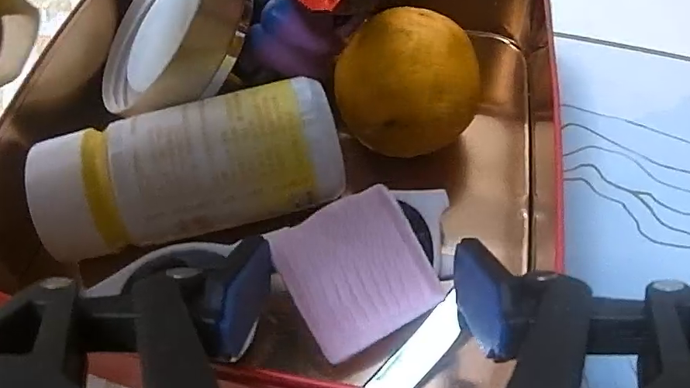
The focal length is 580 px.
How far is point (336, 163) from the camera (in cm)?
18.6
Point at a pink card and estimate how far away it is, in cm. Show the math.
Position in the image: (357, 280)
Endpoints: (321, 209), (389, 333)
Size in the image = √((389 - 321)² + (333 - 209)²) = 141 px
Real size ≈ 4.3 cm
Depth = focal length × real size / size in the image = 580 × 4.3 / 141 = 17.7 cm
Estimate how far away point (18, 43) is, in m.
0.132
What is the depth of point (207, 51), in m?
0.199
